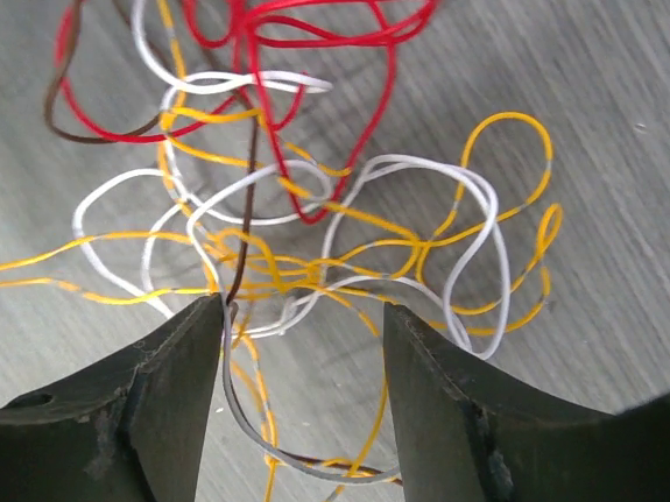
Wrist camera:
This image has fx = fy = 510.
| the point at <439, 133> observed depth | 146 mm |
| the point at <492, 181> camera range | 146 mm |
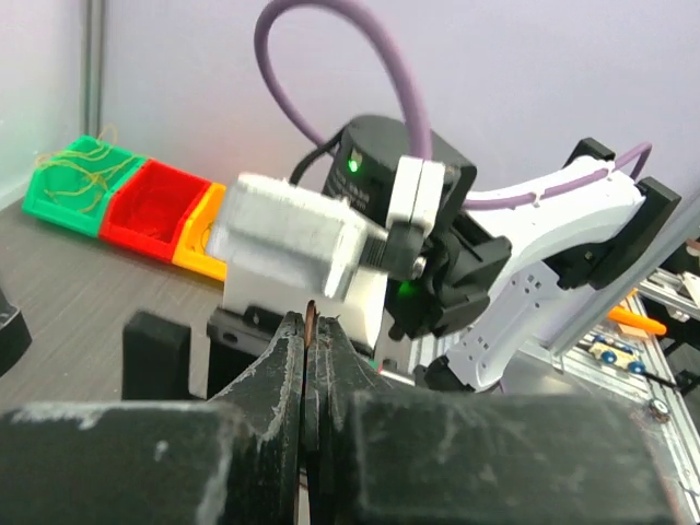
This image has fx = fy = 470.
| the point at <628, 392> observed depth | 966 mm |
| the point at <184, 178> camera range | 829 mm |
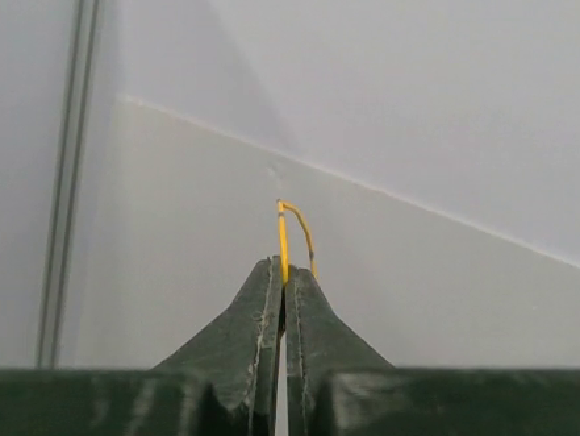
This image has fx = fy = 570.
| the point at <538, 115> observed depth | 555 mm |
| the point at <61, 23> camera range | 821 mm |
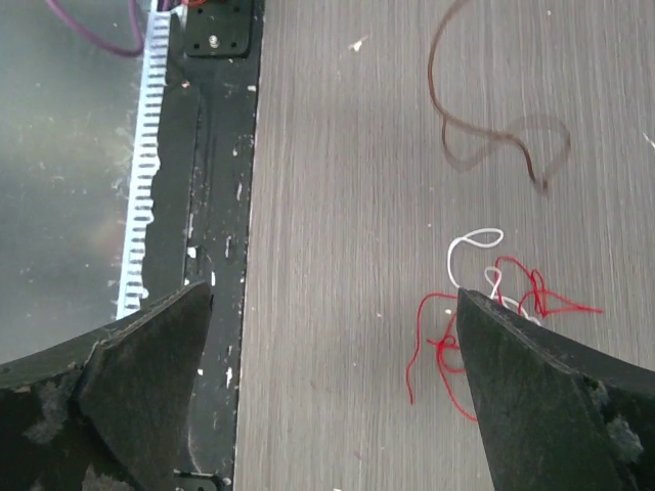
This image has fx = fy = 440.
| the point at <586, 87> observed depth | 407 mm |
| the point at <32, 191> camera range | 472 mm |
